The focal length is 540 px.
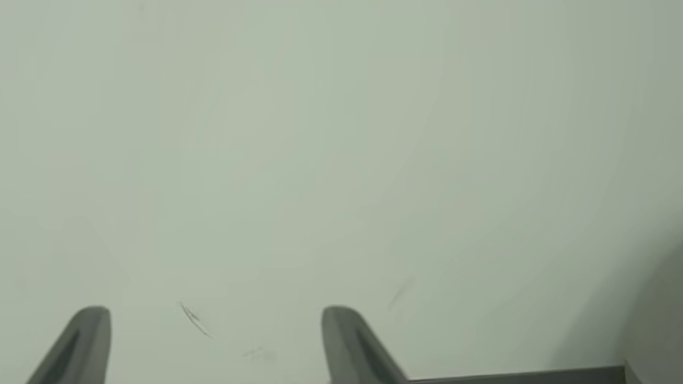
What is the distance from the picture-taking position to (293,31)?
1.748 feet

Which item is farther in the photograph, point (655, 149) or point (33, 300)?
point (655, 149)

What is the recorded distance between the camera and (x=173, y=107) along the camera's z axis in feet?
1.75

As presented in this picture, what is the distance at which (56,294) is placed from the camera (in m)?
0.58

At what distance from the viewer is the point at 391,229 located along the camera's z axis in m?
0.65

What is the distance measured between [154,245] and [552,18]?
1.542 feet

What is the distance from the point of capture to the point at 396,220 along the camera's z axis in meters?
0.65

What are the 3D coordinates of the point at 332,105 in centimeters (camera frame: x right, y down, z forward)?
(-1.1, -8.8, 57.3)

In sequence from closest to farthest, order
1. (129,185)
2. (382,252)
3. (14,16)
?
(14,16) → (129,185) → (382,252)

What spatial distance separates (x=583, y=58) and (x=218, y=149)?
0.38 m

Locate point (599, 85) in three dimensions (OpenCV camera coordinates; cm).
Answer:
(26.2, -10.8, 63.3)

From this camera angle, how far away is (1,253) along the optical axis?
21.48 inches

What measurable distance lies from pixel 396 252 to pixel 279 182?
17.2 centimetres

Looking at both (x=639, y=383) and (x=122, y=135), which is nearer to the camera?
(x=122, y=135)

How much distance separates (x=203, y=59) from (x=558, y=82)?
0.37m

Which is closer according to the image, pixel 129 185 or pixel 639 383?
pixel 129 185

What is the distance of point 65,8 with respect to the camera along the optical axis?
0.47m

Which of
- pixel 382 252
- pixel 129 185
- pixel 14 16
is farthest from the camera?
pixel 382 252

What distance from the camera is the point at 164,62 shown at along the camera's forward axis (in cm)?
51.3

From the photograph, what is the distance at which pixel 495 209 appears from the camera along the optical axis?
0.67m

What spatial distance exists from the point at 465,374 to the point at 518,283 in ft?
0.52

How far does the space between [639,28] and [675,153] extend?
6.39 inches

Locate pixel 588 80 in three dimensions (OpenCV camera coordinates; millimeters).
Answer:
(249, -113, 626)
